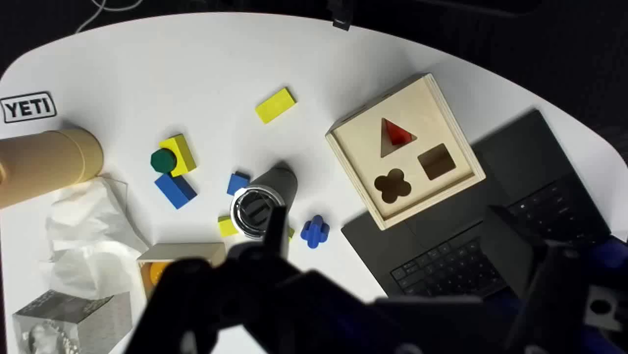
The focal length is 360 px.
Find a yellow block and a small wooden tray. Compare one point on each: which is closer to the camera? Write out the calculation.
Yellow block: pixel (175, 144), depth ≈ 57.7 cm
Small wooden tray: pixel (422, 170), depth ≈ 45.0 cm
Depths: 45.0 < 57.7
Closer: small wooden tray
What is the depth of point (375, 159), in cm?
45.4
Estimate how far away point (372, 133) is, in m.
0.45
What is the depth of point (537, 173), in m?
0.53
